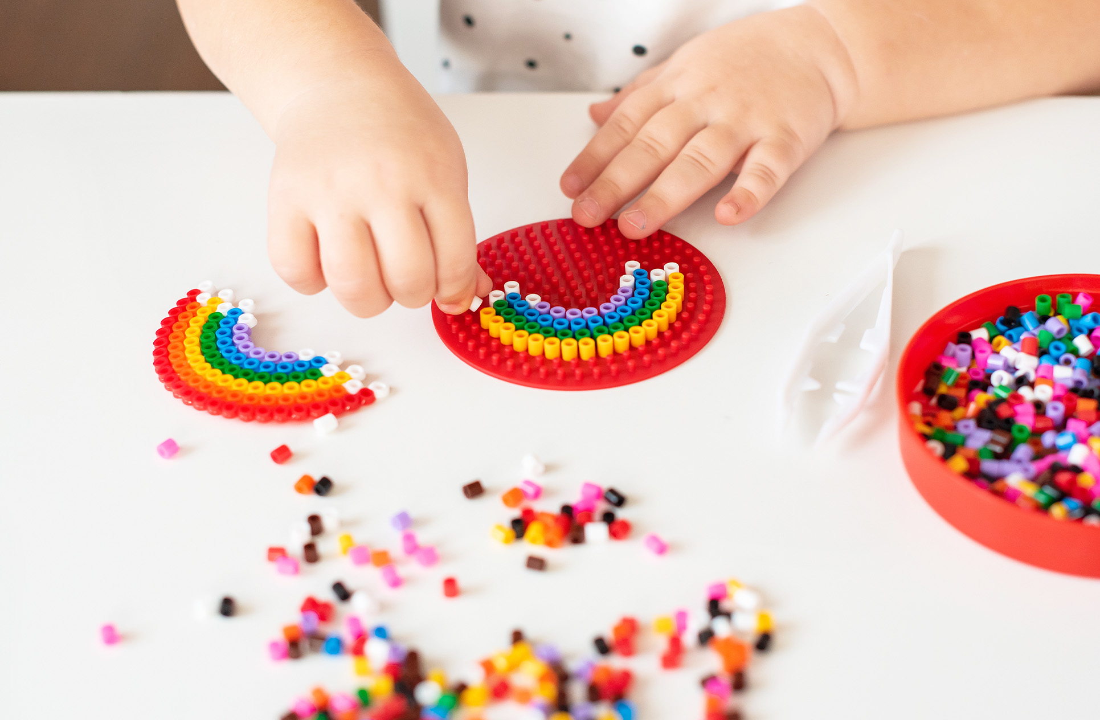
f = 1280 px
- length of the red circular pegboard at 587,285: 0.092 m
